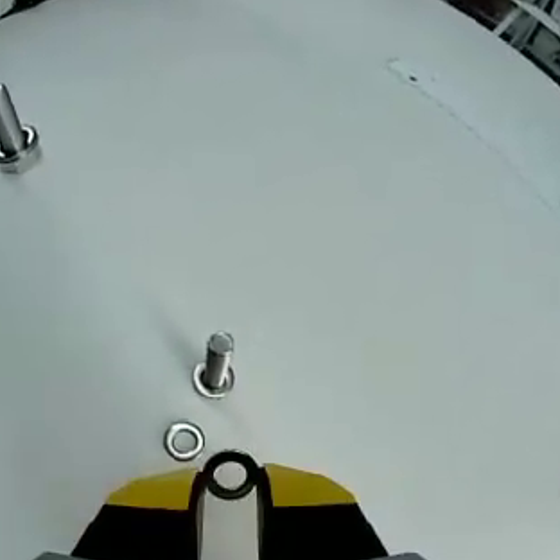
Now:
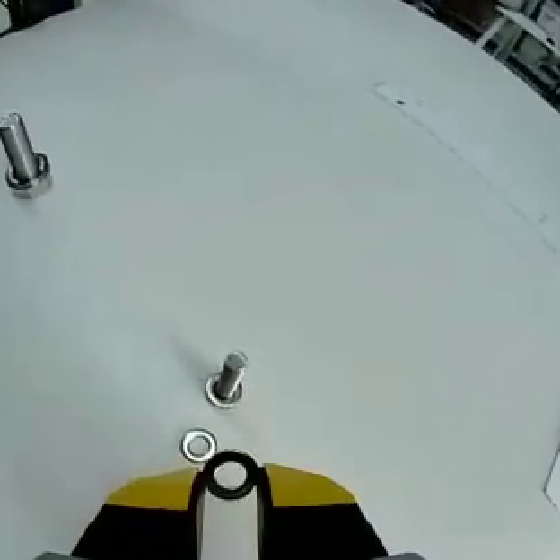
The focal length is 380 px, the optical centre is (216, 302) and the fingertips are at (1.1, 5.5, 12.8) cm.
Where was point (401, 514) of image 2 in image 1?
[403, 514]
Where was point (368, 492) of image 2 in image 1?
[368, 492]
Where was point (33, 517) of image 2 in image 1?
[15, 520]
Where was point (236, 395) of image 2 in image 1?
[226, 385]
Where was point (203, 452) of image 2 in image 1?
[189, 447]
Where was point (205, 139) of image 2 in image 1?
[206, 111]
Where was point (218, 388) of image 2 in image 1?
[206, 377]
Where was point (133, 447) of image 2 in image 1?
[126, 444]
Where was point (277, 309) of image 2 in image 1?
[276, 289]
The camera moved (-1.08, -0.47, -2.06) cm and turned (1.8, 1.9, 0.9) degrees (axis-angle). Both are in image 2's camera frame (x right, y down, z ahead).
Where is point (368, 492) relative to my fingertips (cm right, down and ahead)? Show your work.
In image 1: (368, 492)
Lens distortion: too large to triangulate
Estimated depth: about 19.0 cm
Right of the camera: about 9.0 cm
Down from the camera: about 11.2 cm
From the fingertips = (right, down, depth) - fingertips = (9.0, 11.2, 19.0) - (1.1, 5.5, 12.8) = (7.9, 5.7, 6.2) cm
Is that point where the fingertips would close? no
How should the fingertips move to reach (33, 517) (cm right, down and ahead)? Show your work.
In image 1: (15, 520)
Lens distortion: too large to triangulate
Estimated depth: about 16.9 cm
Right of the camera: about -10.2 cm
Down from the camera: about 12.1 cm
From the fingertips = (right, down, depth) - fingertips = (-10.2, 12.1, 16.9) - (1.1, 5.5, 12.8) = (-11.3, 6.6, 4.1) cm
Is that point where the fingertips would close? no
